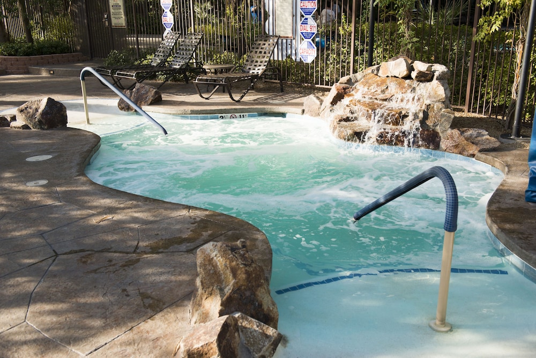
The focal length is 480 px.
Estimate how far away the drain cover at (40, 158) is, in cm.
552.0
